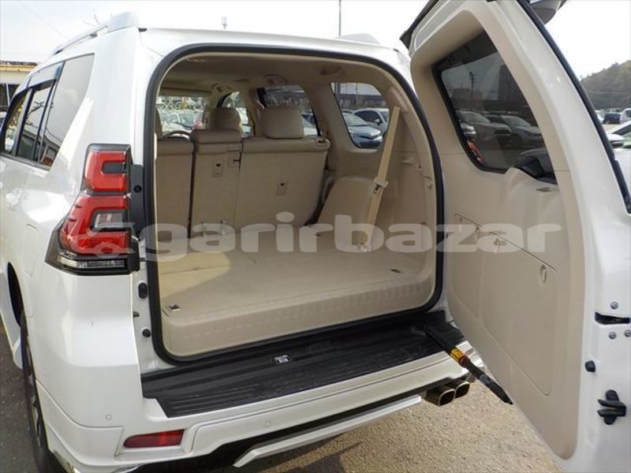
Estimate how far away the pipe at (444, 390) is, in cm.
233.0
